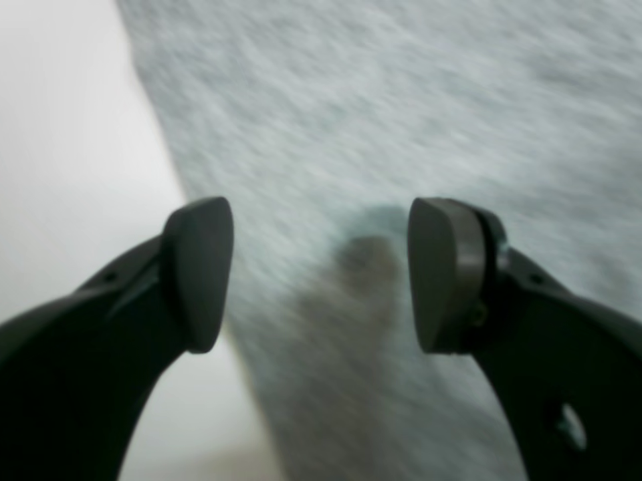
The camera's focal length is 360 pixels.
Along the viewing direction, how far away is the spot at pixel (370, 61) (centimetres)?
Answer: Looking through the camera, the spot at pixel (370, 61) is about 14.8 centimetres away.
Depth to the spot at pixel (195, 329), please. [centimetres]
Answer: The range from the camera to the spot at pixel (195, 329) is 8.8 centimetres.
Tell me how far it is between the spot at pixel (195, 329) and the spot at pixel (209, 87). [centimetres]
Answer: A straight line from the spot at pixel (195, 329) to the spot at pixel (209, 87) would be 12.4 centimetres long.
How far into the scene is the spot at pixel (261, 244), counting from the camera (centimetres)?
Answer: The z-distance from the camera to the spot at pixel (261, 244) is 14.7 centimetres.
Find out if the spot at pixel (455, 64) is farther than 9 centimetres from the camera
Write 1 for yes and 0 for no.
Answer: 1
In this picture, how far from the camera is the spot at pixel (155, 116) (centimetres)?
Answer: Relative to the camera, the spot at pixel (155, 116) sits at a depth of 17.7 centimetres.
